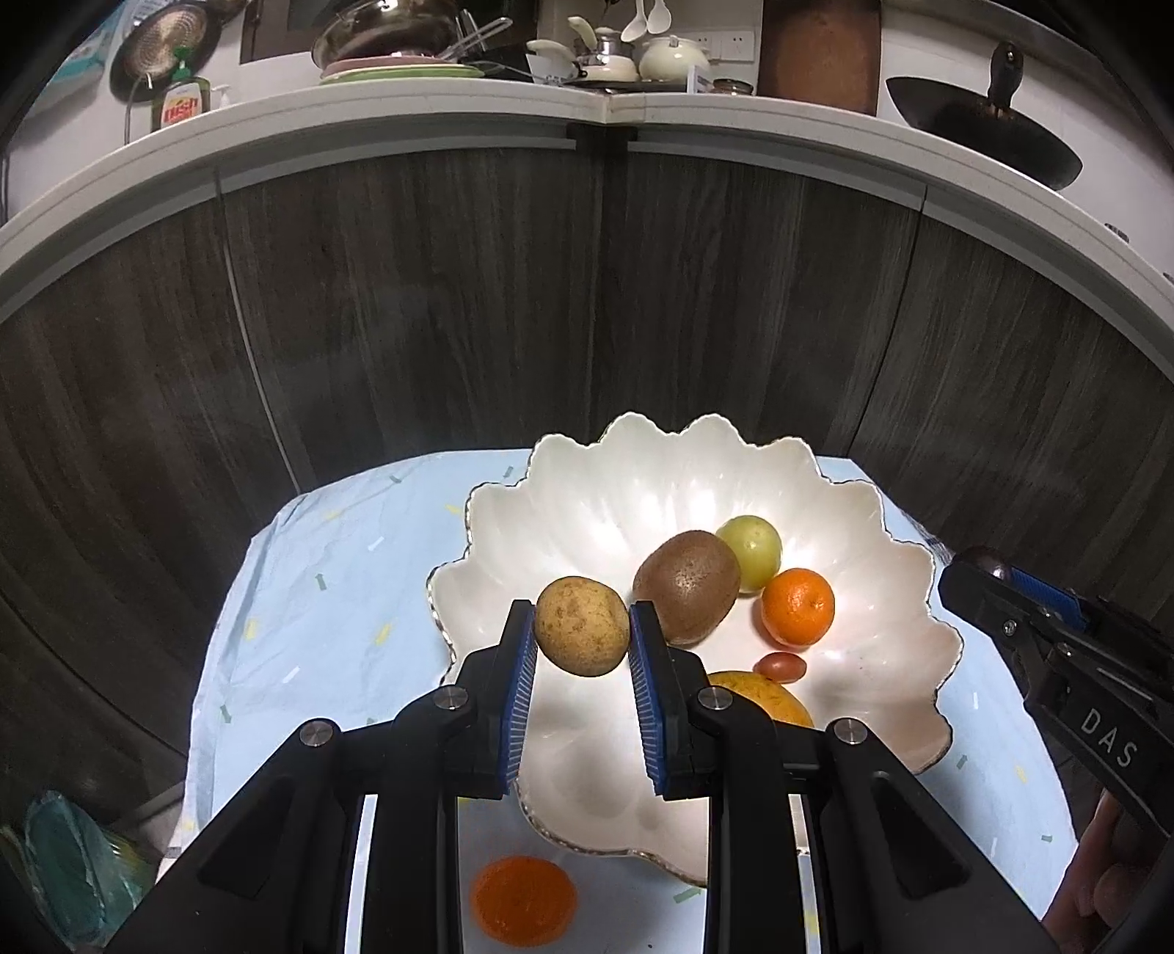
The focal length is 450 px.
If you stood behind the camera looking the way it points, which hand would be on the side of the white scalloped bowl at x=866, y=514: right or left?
Right.

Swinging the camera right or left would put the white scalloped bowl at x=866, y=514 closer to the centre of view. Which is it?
Right.

